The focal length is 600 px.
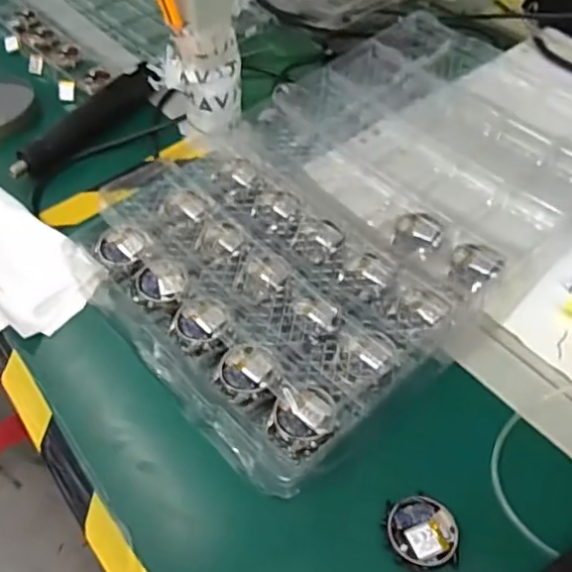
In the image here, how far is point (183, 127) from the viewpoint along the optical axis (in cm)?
68.4

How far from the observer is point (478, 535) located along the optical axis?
0.788 metres

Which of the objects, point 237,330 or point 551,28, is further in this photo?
point 551,28

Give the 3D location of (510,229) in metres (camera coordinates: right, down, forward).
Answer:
(0.198, -0.049, 0.550)

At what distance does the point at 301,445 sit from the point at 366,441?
473 mm

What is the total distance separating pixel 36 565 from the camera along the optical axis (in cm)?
107.9

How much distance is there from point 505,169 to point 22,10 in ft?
2.368

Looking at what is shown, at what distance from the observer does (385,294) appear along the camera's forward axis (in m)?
0.504

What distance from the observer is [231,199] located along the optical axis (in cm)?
56.9

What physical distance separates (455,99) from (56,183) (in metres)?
0.439

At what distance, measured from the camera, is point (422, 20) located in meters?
0.706

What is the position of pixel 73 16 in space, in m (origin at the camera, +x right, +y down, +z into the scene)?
(-0.309, -0.389, 0.862)

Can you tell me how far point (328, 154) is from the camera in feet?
2.071

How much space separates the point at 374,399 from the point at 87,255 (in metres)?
0.284

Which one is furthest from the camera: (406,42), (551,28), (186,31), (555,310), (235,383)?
(551,28)

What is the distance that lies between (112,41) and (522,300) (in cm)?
63.5

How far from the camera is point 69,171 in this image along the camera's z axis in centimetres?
64.6

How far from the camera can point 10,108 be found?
2.311ft

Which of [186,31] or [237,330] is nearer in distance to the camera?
[237,330]

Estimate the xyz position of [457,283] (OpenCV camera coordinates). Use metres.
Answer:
(0.140, -0.001, 0.504)

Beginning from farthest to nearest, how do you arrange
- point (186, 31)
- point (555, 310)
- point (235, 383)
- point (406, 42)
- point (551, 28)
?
point (551, 28)
point (406, 42)
point (186, 31)
point (555, 310)
point (235, 383)

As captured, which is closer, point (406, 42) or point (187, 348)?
point (187, 348)

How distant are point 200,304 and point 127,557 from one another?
7.94 inches
